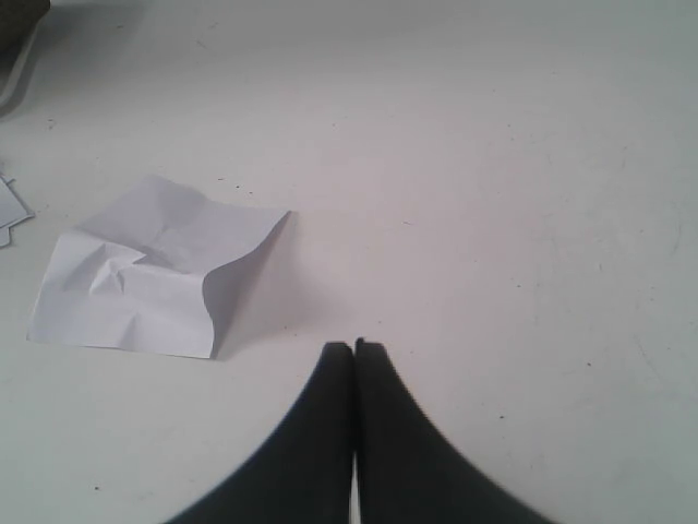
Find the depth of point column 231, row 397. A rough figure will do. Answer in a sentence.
It's 26 centimetres away.

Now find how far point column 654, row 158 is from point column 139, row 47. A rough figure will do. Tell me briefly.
Somewhere around 47 centimetres.

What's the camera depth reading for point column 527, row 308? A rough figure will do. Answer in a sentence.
Its depth is about 29 centimetres.

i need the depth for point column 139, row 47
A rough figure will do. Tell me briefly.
About 54 centimetres from the camera.

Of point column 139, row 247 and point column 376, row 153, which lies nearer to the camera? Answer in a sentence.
It's point column 139, row 247.

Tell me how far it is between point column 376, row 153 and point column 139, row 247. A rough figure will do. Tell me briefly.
Roughly 18 centimetres in a straight line.

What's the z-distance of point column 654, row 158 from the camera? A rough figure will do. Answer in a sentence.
I'd say 38 centimetres.

